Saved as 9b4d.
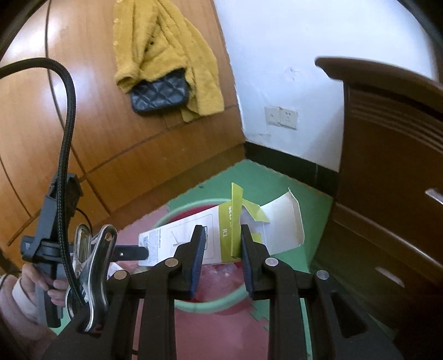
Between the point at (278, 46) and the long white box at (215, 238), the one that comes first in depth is the long white box at (215, 238).
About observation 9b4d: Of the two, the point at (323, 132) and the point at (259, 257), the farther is the point at (323, 132).
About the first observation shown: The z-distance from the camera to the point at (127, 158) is 0.618 meters.
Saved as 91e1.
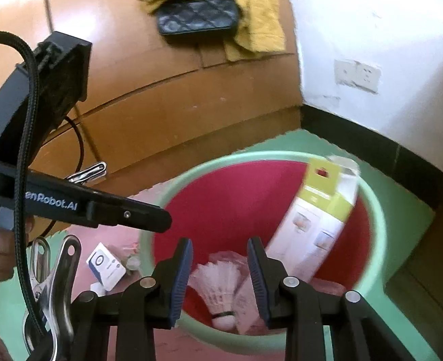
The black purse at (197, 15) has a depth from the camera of 0.403 meters.
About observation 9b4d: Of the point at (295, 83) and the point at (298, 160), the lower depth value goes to the point at (295, 83).
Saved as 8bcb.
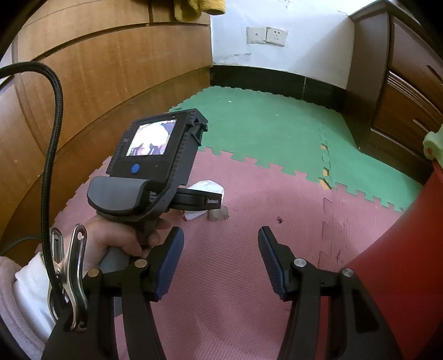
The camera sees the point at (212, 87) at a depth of 0.770 meters.
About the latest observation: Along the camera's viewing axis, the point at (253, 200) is 0.292 meters out.
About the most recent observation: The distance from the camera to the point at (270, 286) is 0.194 meters.
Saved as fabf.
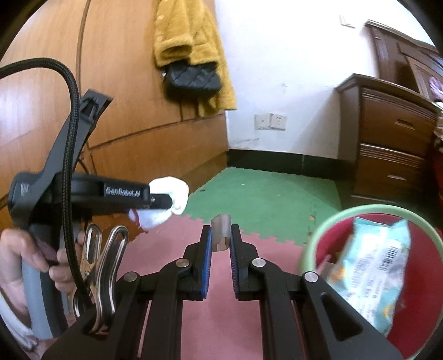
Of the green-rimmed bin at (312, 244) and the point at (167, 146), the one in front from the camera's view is the green-rimmed bin at (312, 244).
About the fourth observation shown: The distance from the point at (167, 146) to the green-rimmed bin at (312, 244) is 0.564 meters.
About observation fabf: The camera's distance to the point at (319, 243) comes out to 0.169 meters.
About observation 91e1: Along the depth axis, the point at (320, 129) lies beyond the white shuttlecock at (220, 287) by 0.558 meters.
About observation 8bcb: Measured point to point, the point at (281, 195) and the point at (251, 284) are 0.167 meters apart.
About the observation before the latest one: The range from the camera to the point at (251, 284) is 0.197 meters.
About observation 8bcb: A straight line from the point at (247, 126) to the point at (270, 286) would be 0.410 meters long.
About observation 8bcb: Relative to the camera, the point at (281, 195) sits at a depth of 0.297 meters.
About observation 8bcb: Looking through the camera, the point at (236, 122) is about 0.485 meters away.
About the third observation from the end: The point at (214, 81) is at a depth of 0.609 meters.
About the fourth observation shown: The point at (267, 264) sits 0.077 meters from the camera.
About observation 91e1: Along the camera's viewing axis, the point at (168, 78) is 0.553 meters out.
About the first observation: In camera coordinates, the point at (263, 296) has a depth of 0.065 meters.
